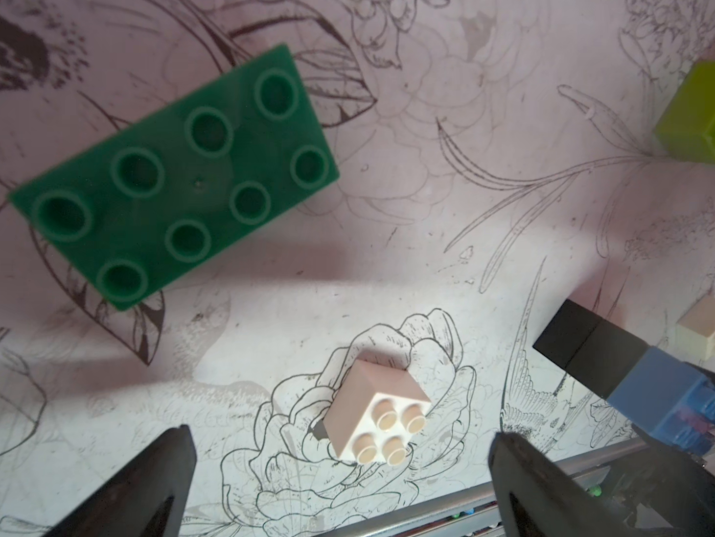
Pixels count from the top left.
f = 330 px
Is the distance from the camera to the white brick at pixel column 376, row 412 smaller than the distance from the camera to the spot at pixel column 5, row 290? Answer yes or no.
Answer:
No.
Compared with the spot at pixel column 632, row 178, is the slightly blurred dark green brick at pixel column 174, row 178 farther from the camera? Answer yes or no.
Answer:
No.
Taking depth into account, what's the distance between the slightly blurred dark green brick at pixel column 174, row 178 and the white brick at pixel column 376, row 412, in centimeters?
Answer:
It's about 10.1 centimeters.
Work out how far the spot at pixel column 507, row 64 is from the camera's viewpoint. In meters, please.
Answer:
Somewhere near 0.115 meters.
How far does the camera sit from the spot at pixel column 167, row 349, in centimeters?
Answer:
10.5 centimeters.
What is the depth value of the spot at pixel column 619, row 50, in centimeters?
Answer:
Roughly 13.4 centimeters from the viewpoint.
